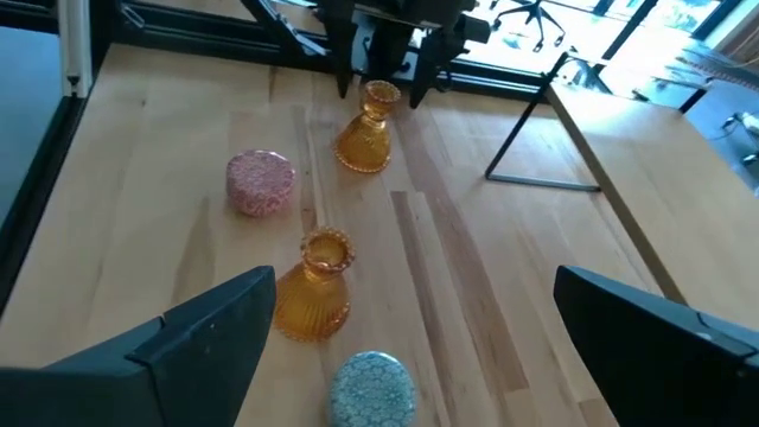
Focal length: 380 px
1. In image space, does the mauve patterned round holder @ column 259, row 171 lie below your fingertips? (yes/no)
No.
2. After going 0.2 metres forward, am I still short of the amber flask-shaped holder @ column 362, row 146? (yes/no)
Yes
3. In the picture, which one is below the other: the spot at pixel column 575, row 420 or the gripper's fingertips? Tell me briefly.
The spot at pixel column 575, row 420 appears below the gripper's fingertips in the picture.
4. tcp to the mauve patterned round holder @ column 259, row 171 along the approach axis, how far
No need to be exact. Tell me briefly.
0.26 metres in the pointing direction.
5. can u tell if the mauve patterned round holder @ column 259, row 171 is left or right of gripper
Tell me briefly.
Should be left.
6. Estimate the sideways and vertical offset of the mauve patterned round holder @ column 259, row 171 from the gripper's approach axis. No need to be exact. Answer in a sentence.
The gripper should go 0.13 metres to the left and 0.03 metres down.
